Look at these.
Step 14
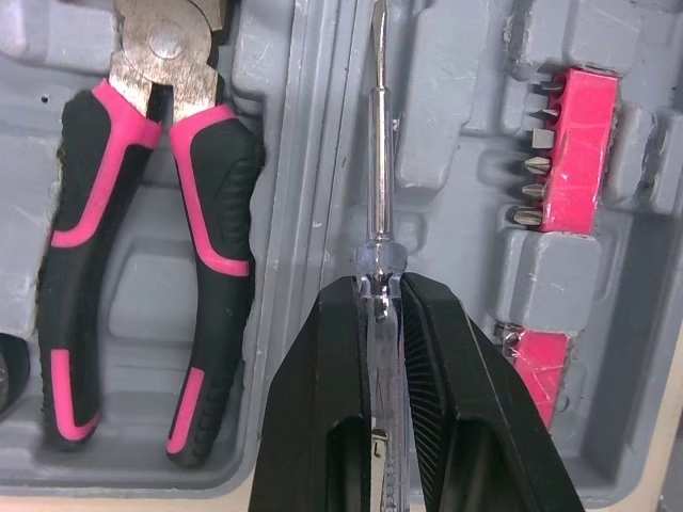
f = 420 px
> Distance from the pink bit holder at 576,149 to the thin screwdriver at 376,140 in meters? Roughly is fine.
0.05 m
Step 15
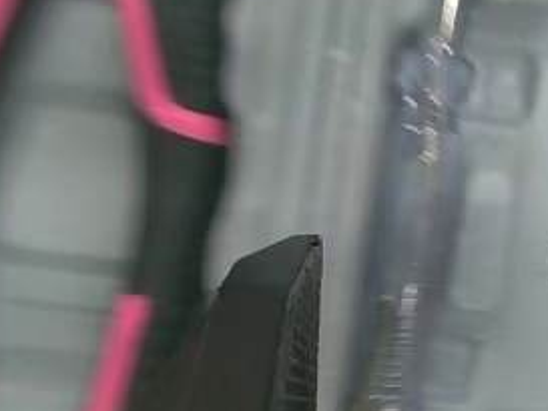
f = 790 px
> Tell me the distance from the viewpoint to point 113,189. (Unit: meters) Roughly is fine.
0.13 m
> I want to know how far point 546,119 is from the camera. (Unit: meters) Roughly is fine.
0.12 m
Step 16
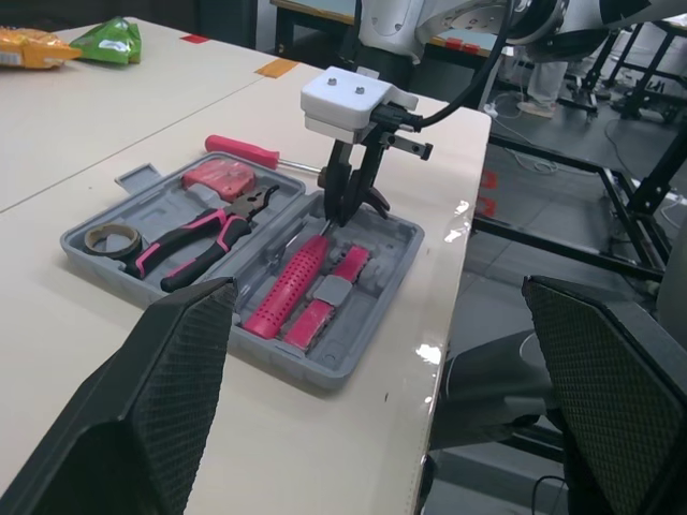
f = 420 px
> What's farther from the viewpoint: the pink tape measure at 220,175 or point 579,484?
the pink tape measure at 220,175
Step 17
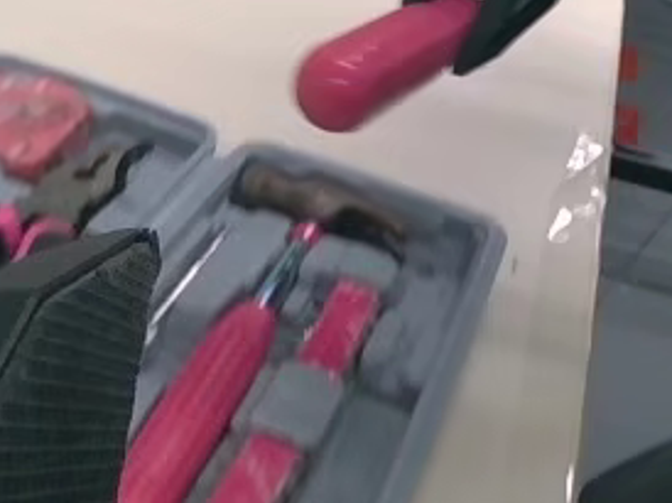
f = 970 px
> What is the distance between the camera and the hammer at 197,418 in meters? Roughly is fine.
0.28 m
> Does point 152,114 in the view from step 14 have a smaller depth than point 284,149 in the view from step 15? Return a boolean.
true
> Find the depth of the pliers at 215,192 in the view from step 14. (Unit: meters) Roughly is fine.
0.10 m
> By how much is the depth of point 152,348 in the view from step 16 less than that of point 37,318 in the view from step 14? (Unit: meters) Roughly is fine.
0.04 m
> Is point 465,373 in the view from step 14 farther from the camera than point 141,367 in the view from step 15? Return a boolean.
false
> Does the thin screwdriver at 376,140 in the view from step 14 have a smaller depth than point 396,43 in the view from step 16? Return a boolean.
true
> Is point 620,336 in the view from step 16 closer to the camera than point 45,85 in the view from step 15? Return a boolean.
true
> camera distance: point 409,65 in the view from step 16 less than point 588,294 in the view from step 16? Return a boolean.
false
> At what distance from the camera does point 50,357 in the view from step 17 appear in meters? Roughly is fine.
0.08 m
